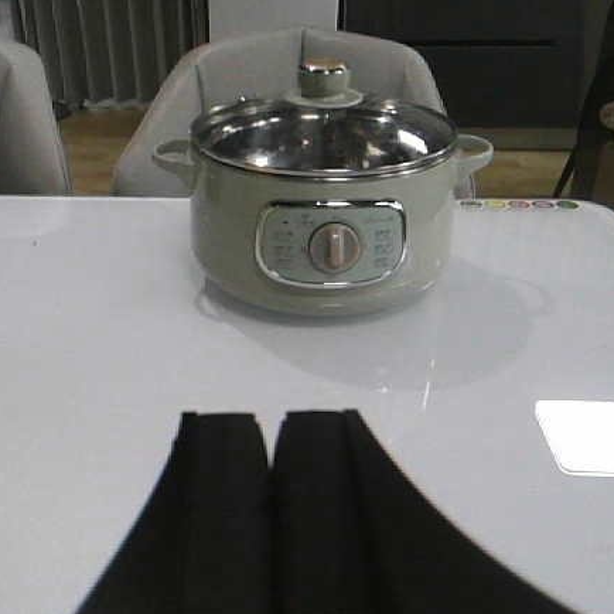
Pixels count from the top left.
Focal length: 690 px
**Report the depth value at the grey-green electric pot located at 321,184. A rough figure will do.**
53cm

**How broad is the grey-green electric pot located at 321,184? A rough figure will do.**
25cm

